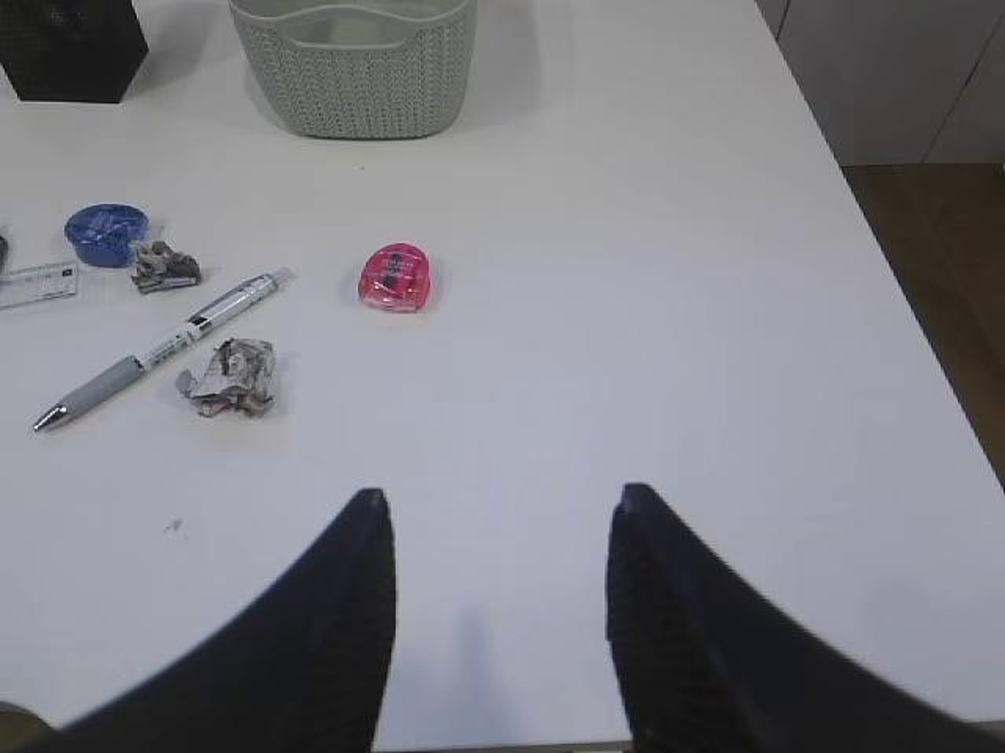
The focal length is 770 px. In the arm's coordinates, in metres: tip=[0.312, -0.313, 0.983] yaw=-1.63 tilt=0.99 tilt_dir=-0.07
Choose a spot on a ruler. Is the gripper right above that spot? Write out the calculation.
Ruler: pixel (54, 281)
Spot straight below the gripper: (478, 710)
Offset right in the picture ≈ -0.235 m
Offset up in the picture ≈ 0.224 m
Picture right, in the arm's axes = (cos(yaw), sin(yaw)) = (cos(-1.63), sin(-1.63)) = (-0.059, -0.998)
Picture up, in the arm's axes = (-sin(yaw), cos(yaw)) = (0.998, -0.059)
Move = offset right × picture right + offset up × picture up = -0.235 × (-0.059, -0.998) + 0.224 × (0.998, -0.059) = (0.237, 0.221) m
New position = tip + move = (0.312, -0.313) + (0.237, 0.221) = (0.549, -0.092) m
Distance to move = √(0.237² + 0.221²) = 0.324 m
Lined up (within 0.02 m)? 0.324 ≥ 0.02, so no
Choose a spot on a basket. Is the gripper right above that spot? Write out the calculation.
Basket: pixel (365, 69)
Spot straight below the gripper: (478, 710)
Offset right in the picture ≈ -0.069 m
Offset up in the picture ≈ 0.356 m
Picture right, in the arm's axes = (cos(yaw), sin(yaw)) = (cos(-1.63), sin(-1.63)) = (-0.059, -0.998)
Picture up, in the arm's axes = (-sin(yaw), cos(yaw)) = (0.998, -0.059)
Move = offset right × picture right + offset up × picture up = -0.069 × (-0.059, -0.998) + 0.356 × (0.998, -0.059) = (0.359, 0.048) m
New position = tip + move = (0.312, -0.313) + (0.359, 0.048) = (0.671, -0.265) m
Distance to move = √(0.359² + 0.048²) = 0.362 m
Lined up (within 0.02 m)? 0.362 ≥ 0.02, so no
